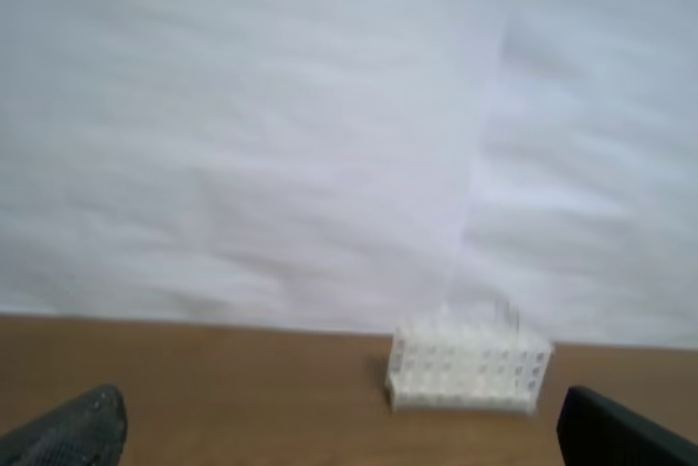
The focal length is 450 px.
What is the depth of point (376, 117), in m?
0.601
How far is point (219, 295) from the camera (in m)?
0.645
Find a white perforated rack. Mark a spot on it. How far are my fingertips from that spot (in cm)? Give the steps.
Where the fingertips would meet: pixel (339, 414), depth ≈ 9.6 cm
White perforated rack: pixel (466, 363), depth ≈ 51.3 cm
Ahead = object depth - fingertip depth = 51.3 - 9.6 = 41.7 cm
Right of the fingertips ≈ 14.7 cm
Down from the fingertips ≈ 9.5 cm
Straight-line distance = √(ahead² + right² + down²) = √(41.7² + 14.7² + 9.5²) = 45.2 cm
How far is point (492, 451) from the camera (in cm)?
47.0
